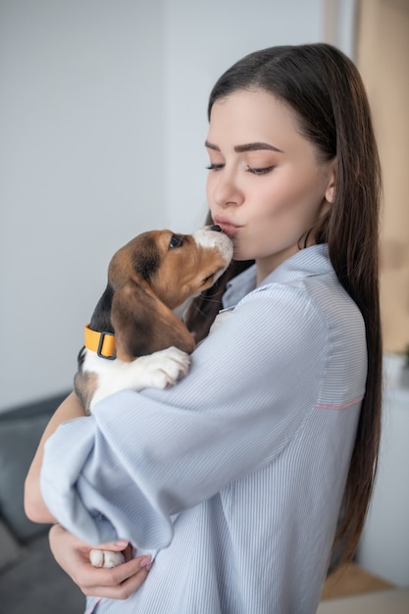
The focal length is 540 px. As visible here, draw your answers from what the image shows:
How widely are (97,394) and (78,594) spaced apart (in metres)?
1.14

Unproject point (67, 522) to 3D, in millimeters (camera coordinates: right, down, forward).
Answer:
(-175, 275, 687)

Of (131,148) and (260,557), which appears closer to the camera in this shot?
(260,557)

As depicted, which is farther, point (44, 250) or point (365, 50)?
point (365, 50)

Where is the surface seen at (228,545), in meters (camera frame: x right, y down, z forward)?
(0.04, 0.40, 0.90)

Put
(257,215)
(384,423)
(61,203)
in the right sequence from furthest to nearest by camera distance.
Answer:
(384,423), (61,203), (257,215)

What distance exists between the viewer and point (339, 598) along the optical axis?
2439 mm

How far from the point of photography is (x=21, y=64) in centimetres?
156

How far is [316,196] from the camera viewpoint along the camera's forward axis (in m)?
1.07

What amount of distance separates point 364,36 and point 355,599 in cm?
265

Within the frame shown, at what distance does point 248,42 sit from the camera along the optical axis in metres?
2.45

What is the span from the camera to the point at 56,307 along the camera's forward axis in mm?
1466

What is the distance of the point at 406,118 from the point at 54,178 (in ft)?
7.76

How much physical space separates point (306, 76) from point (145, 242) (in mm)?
488

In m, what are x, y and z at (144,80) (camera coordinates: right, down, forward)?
(-0.18, -0.68, 1.61)

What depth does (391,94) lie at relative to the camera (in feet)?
9.68

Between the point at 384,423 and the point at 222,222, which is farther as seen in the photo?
the point at 384,423

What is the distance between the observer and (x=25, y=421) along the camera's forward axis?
183 cm

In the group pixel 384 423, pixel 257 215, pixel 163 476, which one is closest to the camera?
pixel 163 476

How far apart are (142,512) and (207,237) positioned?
0.61 meters

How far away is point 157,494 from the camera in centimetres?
72

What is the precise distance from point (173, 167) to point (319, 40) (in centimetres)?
138

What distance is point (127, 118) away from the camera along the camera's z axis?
1549mm
